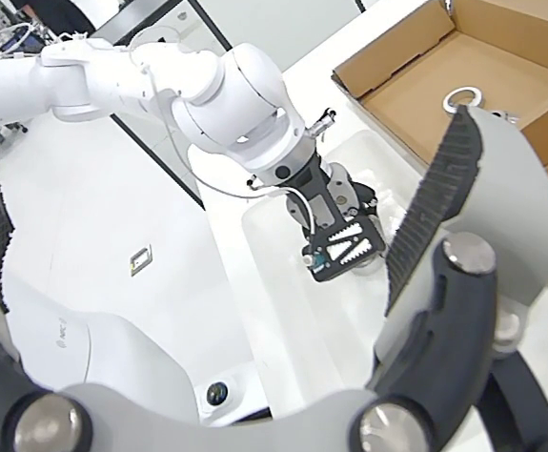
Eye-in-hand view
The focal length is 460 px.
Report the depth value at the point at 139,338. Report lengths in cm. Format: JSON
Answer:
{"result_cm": 59.6}
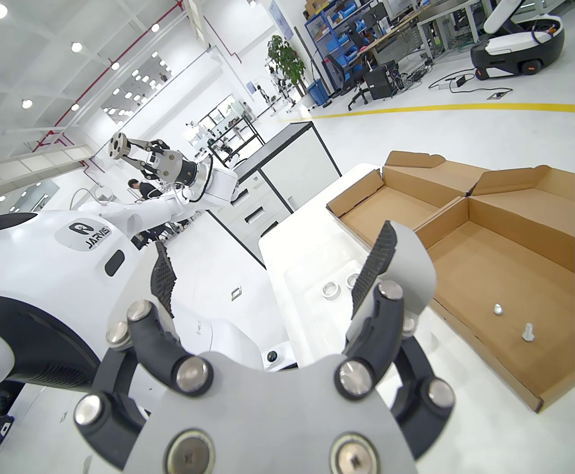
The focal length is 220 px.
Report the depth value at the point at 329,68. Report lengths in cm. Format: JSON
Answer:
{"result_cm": 404.5}
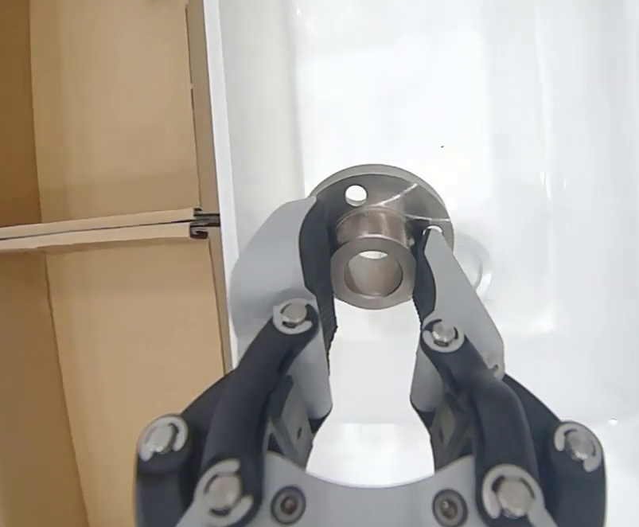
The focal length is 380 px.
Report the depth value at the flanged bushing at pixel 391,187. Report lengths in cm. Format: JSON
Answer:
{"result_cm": 12.1}
